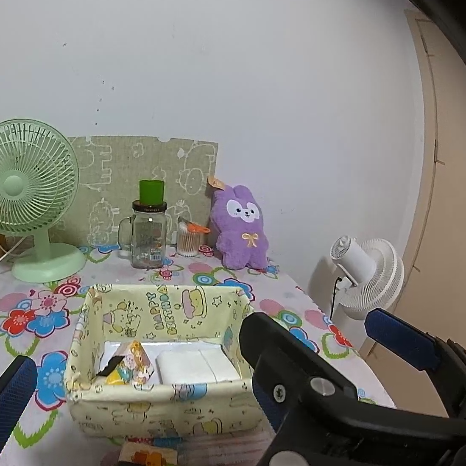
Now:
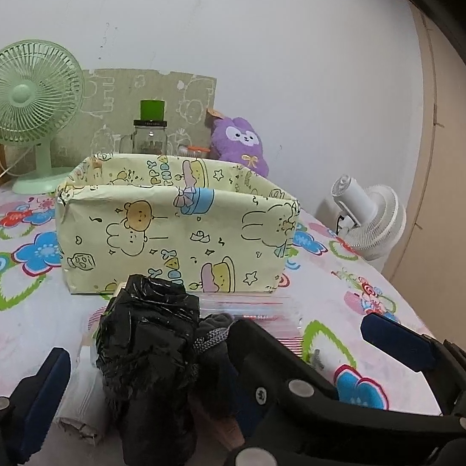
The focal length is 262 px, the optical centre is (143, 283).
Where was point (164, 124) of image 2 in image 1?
[163, 208]
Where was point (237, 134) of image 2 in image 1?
[238, 209]
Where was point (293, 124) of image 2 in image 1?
[295, 185]
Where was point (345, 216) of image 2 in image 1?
[343, 278]
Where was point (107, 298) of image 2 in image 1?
[114, 443]
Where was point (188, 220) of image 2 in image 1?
[182, 404]
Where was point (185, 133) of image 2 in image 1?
[185, 205]
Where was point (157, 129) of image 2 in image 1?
[156, 215]
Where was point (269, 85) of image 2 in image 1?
[271, 146]
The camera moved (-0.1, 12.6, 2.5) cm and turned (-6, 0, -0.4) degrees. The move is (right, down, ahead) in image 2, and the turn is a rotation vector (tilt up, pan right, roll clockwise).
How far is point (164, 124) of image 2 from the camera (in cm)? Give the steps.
In image 1: (163, 208)
Lens distortion: too large to triangulate
Depth by eye ≈ 47.1 cm
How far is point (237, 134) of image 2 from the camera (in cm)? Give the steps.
In image 1: (238, 209)
Lens distortion: too large to triangulate
Depth by eye ≈ 53.0 cm
